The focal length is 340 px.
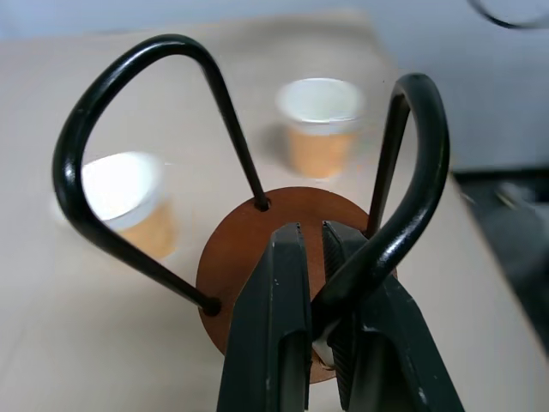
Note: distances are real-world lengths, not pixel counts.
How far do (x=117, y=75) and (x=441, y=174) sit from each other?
0.068 m

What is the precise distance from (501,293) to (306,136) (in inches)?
8.11

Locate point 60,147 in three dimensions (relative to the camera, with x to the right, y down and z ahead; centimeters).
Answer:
(-4.1, -1.2, 6.5)

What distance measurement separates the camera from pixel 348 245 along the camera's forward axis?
7.7 centimetres

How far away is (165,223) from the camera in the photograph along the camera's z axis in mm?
282

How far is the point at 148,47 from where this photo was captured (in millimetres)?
75

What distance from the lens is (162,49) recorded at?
3.06 inches

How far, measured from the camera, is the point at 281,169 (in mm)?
357

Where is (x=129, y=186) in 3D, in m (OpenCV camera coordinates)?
(-0.116, -0.017, 0.270)

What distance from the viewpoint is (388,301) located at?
0.212ft

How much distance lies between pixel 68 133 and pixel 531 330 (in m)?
0.315

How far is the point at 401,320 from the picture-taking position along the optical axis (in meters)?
0.061

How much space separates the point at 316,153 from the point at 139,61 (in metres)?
0.256

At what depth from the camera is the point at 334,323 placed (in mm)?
66

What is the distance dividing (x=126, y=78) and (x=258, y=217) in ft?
0.242

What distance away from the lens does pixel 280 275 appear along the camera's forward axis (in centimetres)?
6.9

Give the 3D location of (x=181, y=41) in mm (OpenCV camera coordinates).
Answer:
(-22, -40, 80)
